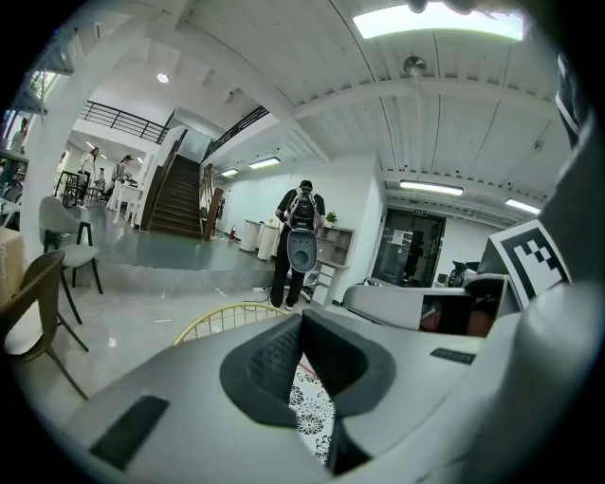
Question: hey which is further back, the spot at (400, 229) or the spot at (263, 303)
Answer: The spot at (400, 229).

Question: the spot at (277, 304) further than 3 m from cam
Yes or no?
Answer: No.

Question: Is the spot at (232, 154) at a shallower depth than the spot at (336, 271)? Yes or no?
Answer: No.

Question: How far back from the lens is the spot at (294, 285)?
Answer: 1.78 m.

